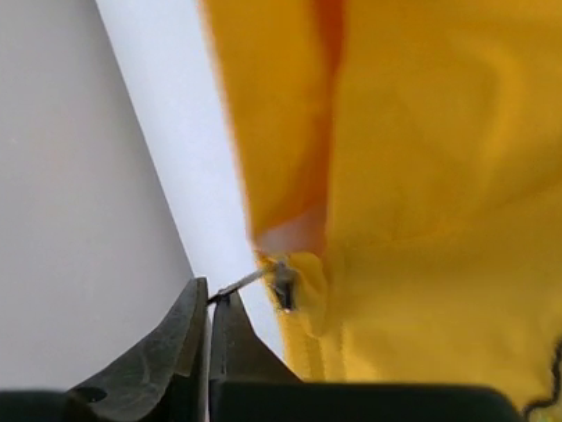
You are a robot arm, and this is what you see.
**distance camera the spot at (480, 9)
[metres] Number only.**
0.227

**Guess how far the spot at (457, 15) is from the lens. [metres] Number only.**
0.233

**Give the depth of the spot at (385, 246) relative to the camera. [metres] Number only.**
0.241

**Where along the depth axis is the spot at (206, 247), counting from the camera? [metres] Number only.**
0.745

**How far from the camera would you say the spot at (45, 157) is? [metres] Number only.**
0.771

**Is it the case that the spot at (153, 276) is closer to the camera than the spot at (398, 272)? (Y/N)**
N

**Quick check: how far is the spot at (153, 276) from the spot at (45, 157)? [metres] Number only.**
0.246

